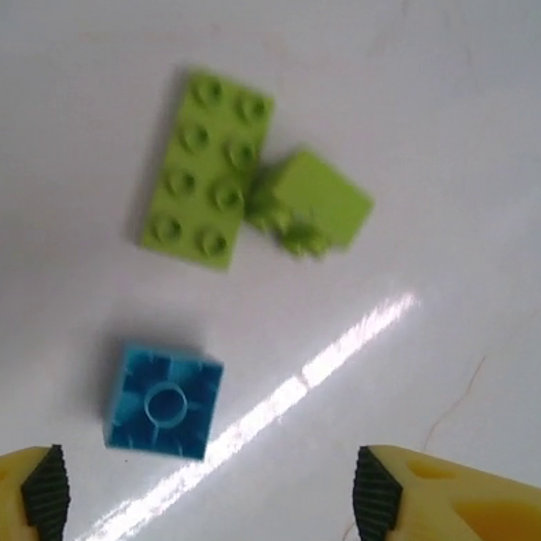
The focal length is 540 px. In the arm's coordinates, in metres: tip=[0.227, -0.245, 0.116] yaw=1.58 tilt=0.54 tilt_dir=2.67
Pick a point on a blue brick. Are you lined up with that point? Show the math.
Blue brick: at (164, 400)
Going straight down, the gripper lands at: (142, 389)
Gap right in the image ≈ 0.007 m
Gap up in the image ≈ -0.003 m
Image right, in the arm's axes = (cos(yaw), sin(yaw)) = (cos(1.58), sin(1.58)) = (-0.009, 1.000)
Image up, in the arm's axes = (-sin(yaw), cos(yaw)) = (-1.000, -0.009)
Move = gap right × image right + gap up × image up = 0.007 × (-0.009, 1.000) + (-0.003) × (-1.000, -0.009) = (0.003, 0.007) m
Goal = tip + move = (0.227, -0.245) + (0.003, 0.007) = (0.230, -0.238) m
Distance to move = √(0.003² + 0.007²) = 0.008 m
Lined up (within 0.02 m)? 0.008 < 0.02, so yes
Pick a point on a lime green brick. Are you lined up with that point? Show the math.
Lime green brick: at (221, 122)
Going straight down, the gripper lands at: (142, 389)
Gap right in the image ≈ 0.029 m
Gap up in the image ≈ 0.088 m
Image right, in the arm's axes = (cos(yaw), sin(yaw)) = (cos(1.58), sin(1.58)) = (-0.009, 1.000)
Image up, in the arm's axes = (-sin(yaw), cos(yaw)) = (-1.000, -0.009)
Move = gap right × image right + gap up × image up = 0.029 × (-0.009, 1.000) + 0.088 × (-1.000, -0.009) = (-0.088, 0.028) m
Goal = tip + move = (0.227, -0.245) + (-0.088, 0.028) = (0.139, -0.217) m
Distance to move = √((-0.088)² + 0.028²) = 0.092 m
Lined up (within 0.02 m)? 0.092 ≥ 0.02, so no
